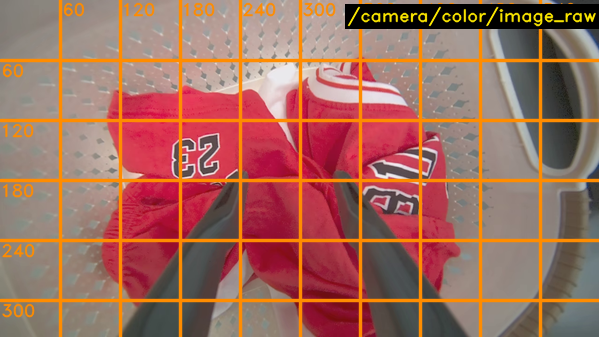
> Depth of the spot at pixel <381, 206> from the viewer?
0.142 m
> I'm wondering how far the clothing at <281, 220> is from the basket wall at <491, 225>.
0.138 m
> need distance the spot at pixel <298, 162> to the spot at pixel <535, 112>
0.139 m
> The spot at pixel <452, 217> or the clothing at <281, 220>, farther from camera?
The spot at pixel <452, 217>
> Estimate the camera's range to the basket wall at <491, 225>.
0.147 m
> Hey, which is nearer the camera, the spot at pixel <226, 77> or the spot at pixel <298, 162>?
The spot at pixel <298, 162>
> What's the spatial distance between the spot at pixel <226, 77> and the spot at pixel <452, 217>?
0.215 m
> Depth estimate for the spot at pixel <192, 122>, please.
0.179 m
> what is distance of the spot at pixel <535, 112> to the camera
0.121 m
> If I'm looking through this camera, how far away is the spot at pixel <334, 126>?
0.154 m
